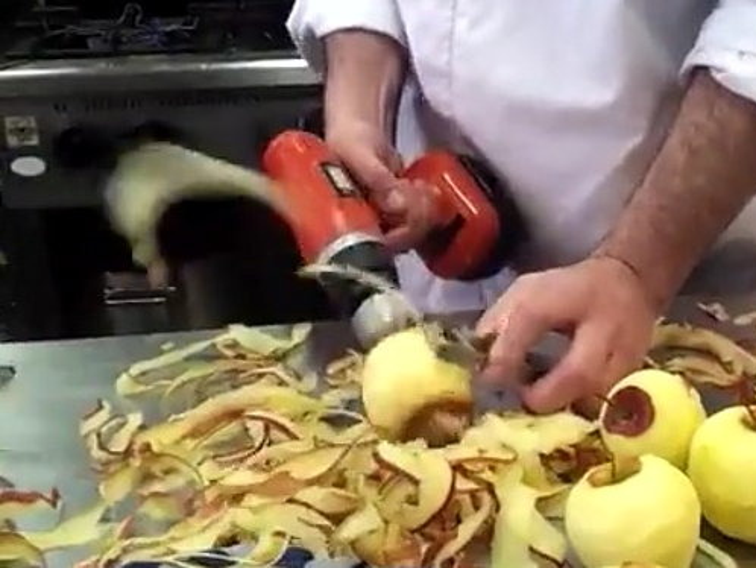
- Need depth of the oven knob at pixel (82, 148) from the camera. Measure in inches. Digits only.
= 107.2
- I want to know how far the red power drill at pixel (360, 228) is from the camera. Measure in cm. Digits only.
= 192.9
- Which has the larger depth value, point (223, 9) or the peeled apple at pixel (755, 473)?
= point (223, 9)
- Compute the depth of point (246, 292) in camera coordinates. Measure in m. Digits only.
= 2.881
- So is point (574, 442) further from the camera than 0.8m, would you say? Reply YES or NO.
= YES
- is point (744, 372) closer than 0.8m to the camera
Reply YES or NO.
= NO
